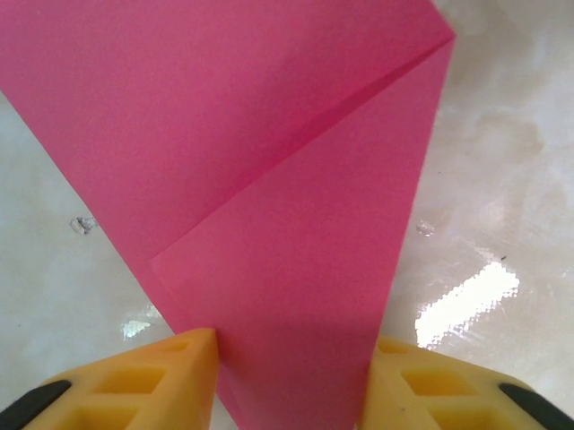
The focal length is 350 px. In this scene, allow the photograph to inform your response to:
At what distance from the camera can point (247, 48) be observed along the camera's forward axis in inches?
3.12

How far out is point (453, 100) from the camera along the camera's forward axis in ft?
0.300

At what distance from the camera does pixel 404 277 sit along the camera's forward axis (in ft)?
0.313

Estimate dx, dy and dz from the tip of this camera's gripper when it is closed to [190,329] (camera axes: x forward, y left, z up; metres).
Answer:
(0.006, 0.026, 0.003)

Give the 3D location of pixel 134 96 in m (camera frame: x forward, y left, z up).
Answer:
(0.091, 0.038, 0.031)

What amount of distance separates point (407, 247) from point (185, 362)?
6.2 cm

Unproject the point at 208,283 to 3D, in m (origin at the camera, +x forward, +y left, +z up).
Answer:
(0.086, 0.018, -0.016)

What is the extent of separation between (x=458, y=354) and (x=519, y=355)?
1.6 centimetres

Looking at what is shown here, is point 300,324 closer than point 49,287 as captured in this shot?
Yes

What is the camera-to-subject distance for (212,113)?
0.281 feet

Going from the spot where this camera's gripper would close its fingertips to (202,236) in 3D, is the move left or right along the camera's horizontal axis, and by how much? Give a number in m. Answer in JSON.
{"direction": "left", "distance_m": 0.020}

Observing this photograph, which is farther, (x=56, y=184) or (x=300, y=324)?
(x=56, y=184)

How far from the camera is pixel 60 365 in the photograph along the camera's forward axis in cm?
10.5

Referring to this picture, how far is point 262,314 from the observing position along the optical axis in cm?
8.2

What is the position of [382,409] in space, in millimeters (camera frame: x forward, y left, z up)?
(66, -19, -36)

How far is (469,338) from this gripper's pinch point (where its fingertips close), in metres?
0.050

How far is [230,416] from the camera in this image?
0.102m

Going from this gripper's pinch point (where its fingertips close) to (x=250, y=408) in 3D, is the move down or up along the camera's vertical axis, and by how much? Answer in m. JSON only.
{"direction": "down", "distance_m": 0.017}

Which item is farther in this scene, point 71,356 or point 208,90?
point 71,356

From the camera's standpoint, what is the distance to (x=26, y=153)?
10.2cm

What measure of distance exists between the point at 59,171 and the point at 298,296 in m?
0.079

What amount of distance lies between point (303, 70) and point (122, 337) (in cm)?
8.9

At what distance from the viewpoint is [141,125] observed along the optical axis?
9.2 cm

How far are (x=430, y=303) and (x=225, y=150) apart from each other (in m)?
0.068

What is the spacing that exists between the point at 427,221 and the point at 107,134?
89 mm
